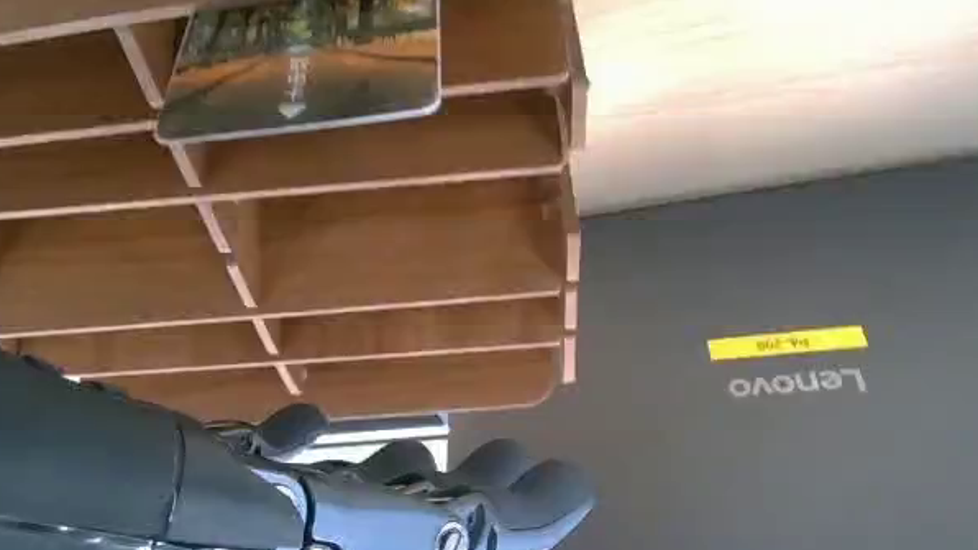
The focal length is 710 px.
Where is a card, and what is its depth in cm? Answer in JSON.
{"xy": [299, 59], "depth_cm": 13.8}
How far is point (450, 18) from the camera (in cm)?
17.0
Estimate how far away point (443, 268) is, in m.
0.224
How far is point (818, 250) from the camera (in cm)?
38.7
